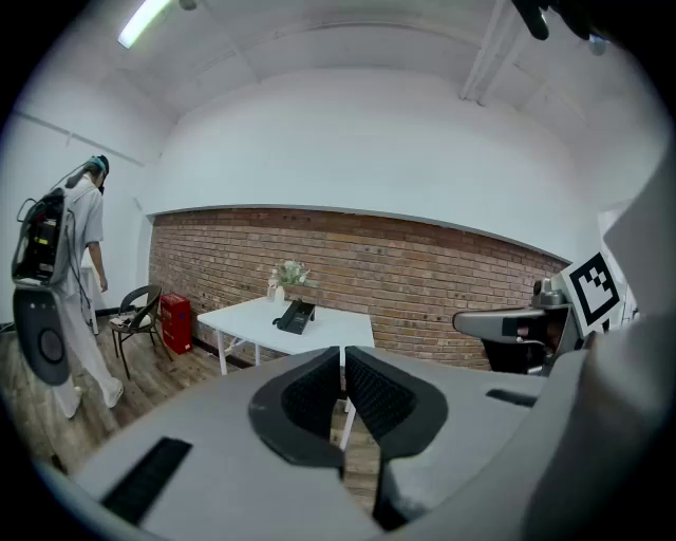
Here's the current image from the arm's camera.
Query: What's the camera's distance to the surface at (383, 280) in millimetres?
Result: The surface at (383, 280) sits 1071 mm from the camera.
Query: How far is the telephone seen at (295, 314) from where the picture was taken in millimetres?
Result: From the viewpoint of this photo, the telephone seen at (295, 314) is 730 mm away.
Query: Let me know the depth of the surface at (282, 244). (Unit: millimetres)
Result: Seen from the camera, the surface at (282, 244) lies at a depth of 1179 mm.
Query: Let me know the depth of the surface at (314, 240). (Unit: millimetres)
Result: In camera coordinates, the surface at (314, 240) has a depth of 1143 mm.
Query: Tell me how far into the scene the surface at (325, 222) sits, measured from the camera. (Unit: millimetres)
Result: The surface at (325, 222) lies at roughly 1131 mm from the camera.
Query: How far is the surface at (314, 240) located from the telephone seen at (295, 314) in millimetres?
Result: From the surface at (314, 240) to the telephone seen at (295, 314) it is 594 mm.
Query: Estimate the distance from the camera to the surface at (432, 335). (Unit: millimetres)
Result: Along the camera's viewing axis, the surface at (432, 335) is 1017 mm out.
Query: Camera-to-surface at (443, 142) range in millimetres?
Result: The estimated depth of the surface at (443, 142) from the camera is 865 mm.
